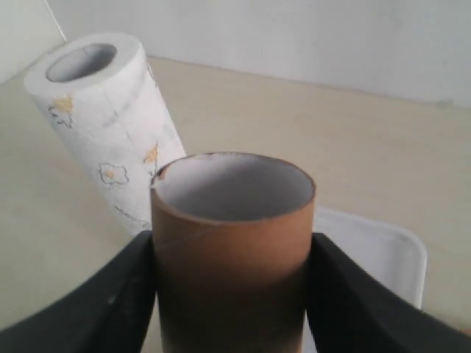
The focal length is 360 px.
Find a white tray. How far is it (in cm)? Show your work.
Location: (388, 251)
Endpoints: (333, 210), (424, 278)
Span in the image = √((424 - 333)² + (278 - 210)²) = 114 px
Real span ≈ 11.0 cm
Distance from the camera = focal length · real span / span in the image = 360 · 11.0 / 114 = 34.7 cm
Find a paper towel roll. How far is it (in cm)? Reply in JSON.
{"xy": [93, 88], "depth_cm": 22.6}
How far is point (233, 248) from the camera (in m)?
0.09
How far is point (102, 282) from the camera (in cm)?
8.4
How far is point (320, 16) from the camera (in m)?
0.51
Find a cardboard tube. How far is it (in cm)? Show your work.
Location: (251, 310)
Endpoints: (155, 252), (307, 252)
Span in the image = 307 - 155 = 152 px
Real span ≈ 4.2 cm
Distance from the camera = focal length · real span / span in the image = 360 · 4.2 / 152 = 9.9 cm
